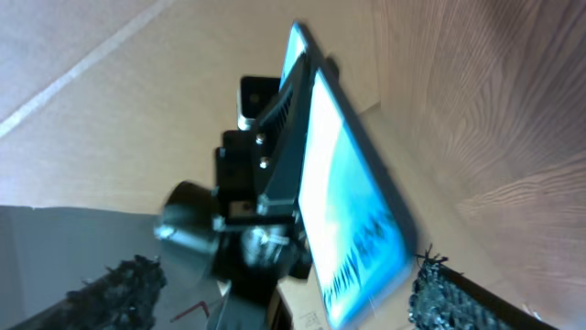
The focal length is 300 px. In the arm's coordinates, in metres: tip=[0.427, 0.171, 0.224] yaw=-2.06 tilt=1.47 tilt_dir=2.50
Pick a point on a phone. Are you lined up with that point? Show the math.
Phone: at (359, 224)
Going straight down, the gripper lands at: (356, 235)
Error right in the picture ≈ -0.002 m
Error up in the picture ≈ -0.003 m
Picture right, in the arm's axes = (cos(yaw), sin(yaw)) = (cos(-2.06), sin(-2.06)) = (-0.470, -0.883)
Picture up, in the arm's axes = (-sin(yaw), cos(yaw)) = (0.883, -0.470)
Move = error right × picture right + error up × picture up = -0.002 × (-0.470, -0.883) + (-0.003) × (0.883, -0.470) = (-0.002, 0.003) m
New position = tip + move = (0.427, 0.171) + (-0.002, 0.003) = (0.425, 0.174) m
Length of the move = √((-0.002)² + 0.003²) = 0.004 m
Lined up (within 0.02 m)? 0.004 < 0.02, so yes
